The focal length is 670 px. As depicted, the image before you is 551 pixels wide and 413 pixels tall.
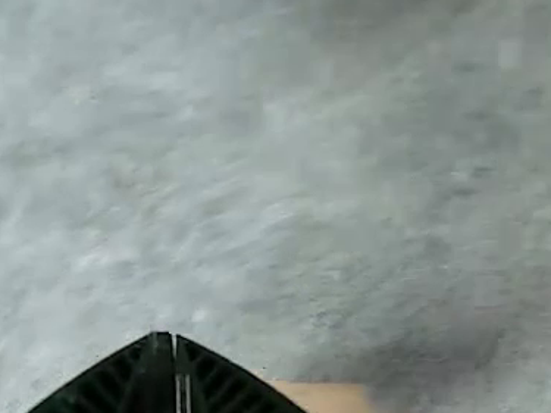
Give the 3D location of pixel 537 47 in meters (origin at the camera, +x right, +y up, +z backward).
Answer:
(0.065, 0.039, -0.179)

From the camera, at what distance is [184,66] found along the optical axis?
16.6 cm

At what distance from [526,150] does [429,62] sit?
0.041 metres

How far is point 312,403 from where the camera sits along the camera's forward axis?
0.240 metres

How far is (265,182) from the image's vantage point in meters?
0.188

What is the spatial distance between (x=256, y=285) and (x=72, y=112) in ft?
0.255

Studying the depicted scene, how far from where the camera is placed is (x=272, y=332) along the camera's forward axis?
0.219 meters

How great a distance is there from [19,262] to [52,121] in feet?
0.155

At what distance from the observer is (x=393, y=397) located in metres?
0.244

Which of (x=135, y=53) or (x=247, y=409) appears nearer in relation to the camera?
(x=247, y=409)

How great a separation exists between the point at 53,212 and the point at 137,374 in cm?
8.3

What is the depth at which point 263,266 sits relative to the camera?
203 millimetres

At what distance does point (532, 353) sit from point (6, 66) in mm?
194

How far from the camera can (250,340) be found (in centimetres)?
21.9

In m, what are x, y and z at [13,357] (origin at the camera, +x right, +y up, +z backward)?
(-0.085, -0.049, -0.208)

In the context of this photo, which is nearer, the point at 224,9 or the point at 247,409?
the point at 247,409

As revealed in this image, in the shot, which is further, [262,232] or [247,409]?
[262,232]

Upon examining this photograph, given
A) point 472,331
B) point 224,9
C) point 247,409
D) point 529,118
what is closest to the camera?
point 247,409

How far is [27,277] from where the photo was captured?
191 mm

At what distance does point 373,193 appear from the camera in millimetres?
195

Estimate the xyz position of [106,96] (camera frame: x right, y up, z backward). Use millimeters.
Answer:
(-42, 28, -166)

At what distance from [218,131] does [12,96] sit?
0.053 metres

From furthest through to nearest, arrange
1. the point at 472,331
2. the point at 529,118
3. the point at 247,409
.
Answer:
1. the point at 472,331
2. the point at 529,118
3. the point at 247,409
